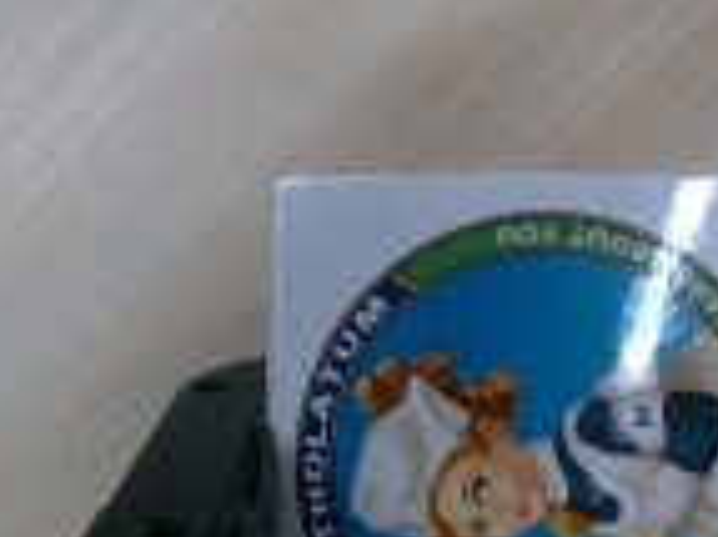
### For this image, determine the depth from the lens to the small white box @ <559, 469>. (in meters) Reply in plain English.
The camera sees the small white box @ <559, 469> at a depth of 0.086m.

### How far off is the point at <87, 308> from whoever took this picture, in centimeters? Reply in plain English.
The estimated depth of the point at <87, 308> from the camera is 17.3cm.

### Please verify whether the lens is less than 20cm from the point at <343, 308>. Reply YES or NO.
YES

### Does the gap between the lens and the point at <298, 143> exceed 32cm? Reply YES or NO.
NO

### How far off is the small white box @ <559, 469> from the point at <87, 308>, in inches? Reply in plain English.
In the real scene, the point at <87, 308> and the small white box @ <559, 469> are separated by 4.2in, point to point.

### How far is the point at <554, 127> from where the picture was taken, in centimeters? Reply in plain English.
Along the camera's viewing axis, the point at <554, 127> is 16.7cm out.

